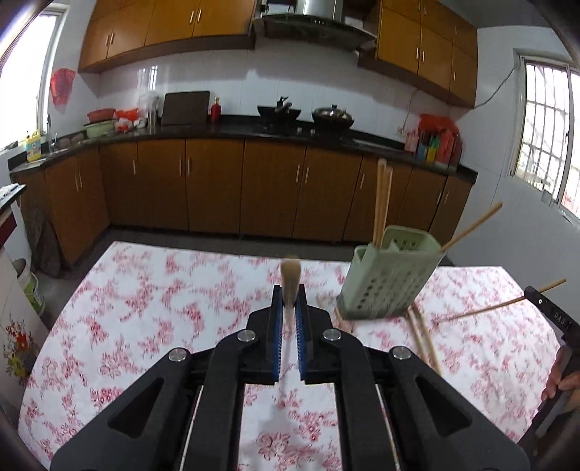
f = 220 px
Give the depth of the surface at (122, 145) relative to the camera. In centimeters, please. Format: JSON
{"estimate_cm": 112.9}
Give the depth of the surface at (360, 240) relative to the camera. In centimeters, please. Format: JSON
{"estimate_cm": 170.7}
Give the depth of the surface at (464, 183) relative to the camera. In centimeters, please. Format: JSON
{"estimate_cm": 146.8}
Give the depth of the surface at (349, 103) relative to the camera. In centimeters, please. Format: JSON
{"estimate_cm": 164.2}
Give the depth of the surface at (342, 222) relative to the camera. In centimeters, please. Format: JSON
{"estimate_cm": 160.0}
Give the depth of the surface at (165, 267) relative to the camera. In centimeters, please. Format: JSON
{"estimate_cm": 36.9}
